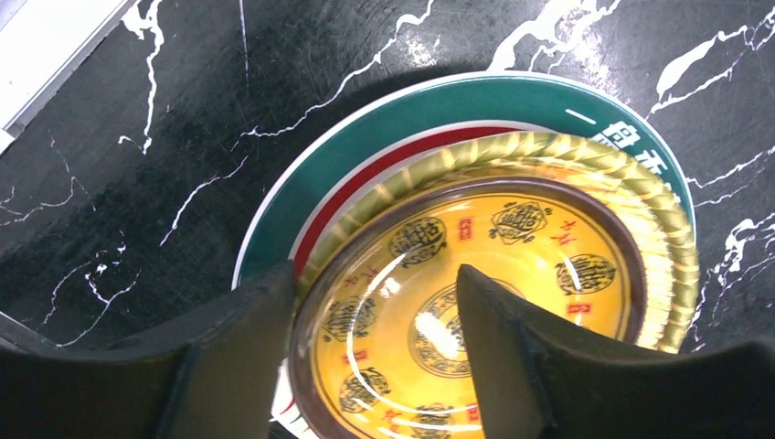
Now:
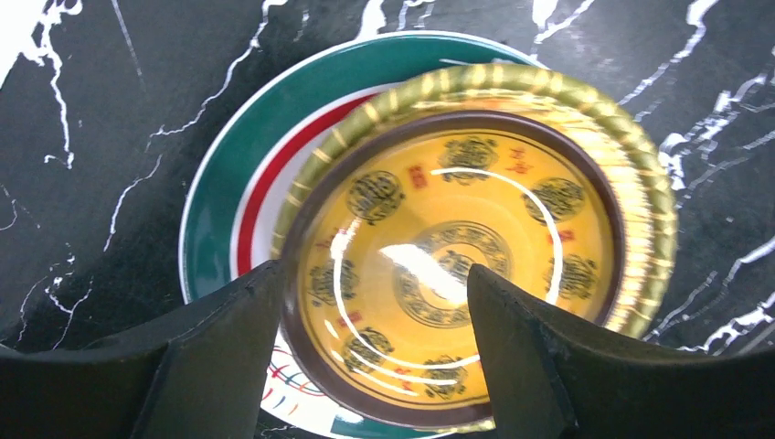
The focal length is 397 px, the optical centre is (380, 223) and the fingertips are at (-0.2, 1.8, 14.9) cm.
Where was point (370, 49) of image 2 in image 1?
[494, 84]
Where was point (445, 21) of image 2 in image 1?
[576, 72]
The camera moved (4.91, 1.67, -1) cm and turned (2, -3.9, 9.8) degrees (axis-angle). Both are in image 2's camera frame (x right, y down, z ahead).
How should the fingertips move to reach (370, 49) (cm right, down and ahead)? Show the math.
In image 1: (494, 84)
Lens distortion: small
Without the rotation = (494, 84) rotated by (-2, 3.9, -9.8) degrees = (498, 77)
Disparity in x = 498 − 370 = 128 px
Pixels from centre = 498 − 380 = 118 px
Depth = (focal length × move right − pixels from centre × move ahead) / disparity = (397 × 4.91 − 118 × (-1)) / 128 = (1949.27 − (-118)) / 128 = 2067.27 / 128 = 16.2 cm
Right of the camera = (x − centre x) × depth / focal length = (370 − 380) × 16.2 / 397 = -0.4 cm
Down from the camera = (y − centre y) × depth / focal length = (49 − 223) × 16.2 / 397 = -7.1 cm
Offset = (right, down, depth) − fingertips = (-0.4, -7.1, 16.2) − (-0.2, 1.8, 14.9) = (-0.2, -8.9, 1.3) cm
Would the fingertips close on that exact spot? no
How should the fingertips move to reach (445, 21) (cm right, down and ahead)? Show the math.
In image 1: (576, 72)
Lens distortion: small
Without the rotation = (576, 72) rotated by (-2, 3.9, -9.8) degrees = (579, 49)
Disparity in x = 579 − 445 = 134 px
Pixels from centre = 579 − 380 = 199 px
Depth = (focal length × move right − pixels from centre × move ahead) / disparity = (397 × 4.91 − 199 × (-1)) / 134 = (1949.27 − (-199)) / 134 = 2148.27 / 134 = 16.0 cm
Right of the camera = (x − centre x) × depth / focal length = (445 − 380) × 16.0 / 397 = 2.6 cm
Down from the camera = (y − centre y) × depth / focal length = (21 − 223) × 16.0 / 397 = -8.1 cm
Offset = (right, down, depth) − fingertips = (2.6, -8.1, 16.0) − (-0.2, 1.8, 14.9) = (2.8, -9.9, 1.1) cm
Would the fingertips close on that exact spot? no
